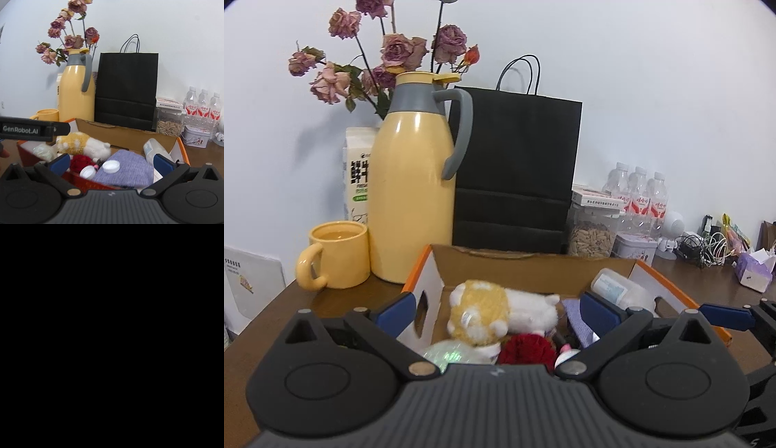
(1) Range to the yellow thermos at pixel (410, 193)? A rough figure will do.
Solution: 331 millimeters
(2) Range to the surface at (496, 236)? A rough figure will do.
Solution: 510 millimeters
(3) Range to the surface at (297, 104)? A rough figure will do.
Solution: 484 millimeters
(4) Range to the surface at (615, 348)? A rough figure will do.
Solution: 67 millimeters
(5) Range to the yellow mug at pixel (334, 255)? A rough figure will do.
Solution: 302 millimeters
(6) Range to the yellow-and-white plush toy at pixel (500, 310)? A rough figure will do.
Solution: 223 millimeters
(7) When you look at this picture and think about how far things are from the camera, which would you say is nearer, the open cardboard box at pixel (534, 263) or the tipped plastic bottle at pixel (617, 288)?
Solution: The tipped plastic bottle
